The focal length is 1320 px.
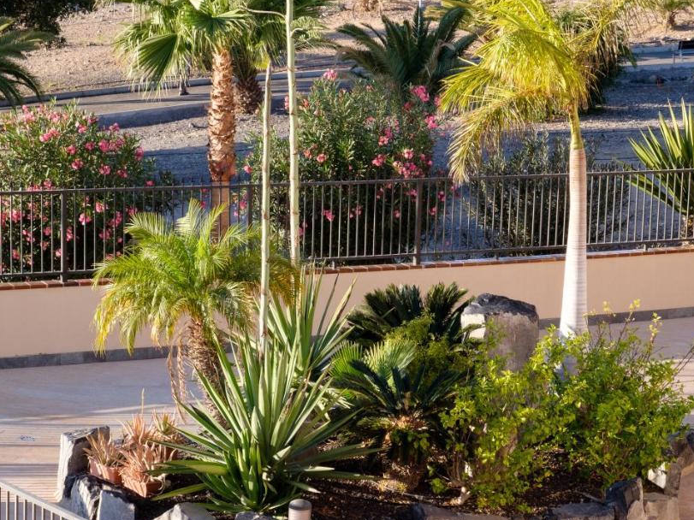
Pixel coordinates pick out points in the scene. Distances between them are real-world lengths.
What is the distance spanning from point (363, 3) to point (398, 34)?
27982mm

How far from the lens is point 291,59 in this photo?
7788mm

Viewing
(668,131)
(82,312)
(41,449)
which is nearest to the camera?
(41,449)

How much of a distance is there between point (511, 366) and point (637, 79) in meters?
29.8

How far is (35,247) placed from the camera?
14.7m

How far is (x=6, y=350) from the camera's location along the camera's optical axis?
502 inches

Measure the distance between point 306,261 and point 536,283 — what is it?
138 inches

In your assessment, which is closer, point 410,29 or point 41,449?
point 41,449

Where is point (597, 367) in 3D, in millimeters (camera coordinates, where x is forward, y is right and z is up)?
(9024, 1729, -741)

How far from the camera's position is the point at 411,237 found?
15239 millimetres

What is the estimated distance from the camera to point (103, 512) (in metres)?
8.51

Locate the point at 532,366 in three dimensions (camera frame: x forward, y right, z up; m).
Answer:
(8.60, 1.22, -0.70)

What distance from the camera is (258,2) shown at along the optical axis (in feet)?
45.4

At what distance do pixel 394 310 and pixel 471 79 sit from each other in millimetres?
2507

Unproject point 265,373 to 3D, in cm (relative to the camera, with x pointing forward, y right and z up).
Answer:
(834, -51, -71)

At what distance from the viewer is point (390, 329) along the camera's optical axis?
32.5ft

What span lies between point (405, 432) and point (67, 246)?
6447 millimetres

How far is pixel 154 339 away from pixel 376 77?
1873cm

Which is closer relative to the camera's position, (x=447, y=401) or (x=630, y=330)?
(x=447, y=401)

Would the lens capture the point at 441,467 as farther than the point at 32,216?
No

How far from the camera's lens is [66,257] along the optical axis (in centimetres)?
1305

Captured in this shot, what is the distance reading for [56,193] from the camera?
1275 centimetres

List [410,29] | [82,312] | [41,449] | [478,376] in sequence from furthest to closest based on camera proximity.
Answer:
[410,29] → [82,312] → [41,449] → [478,376]
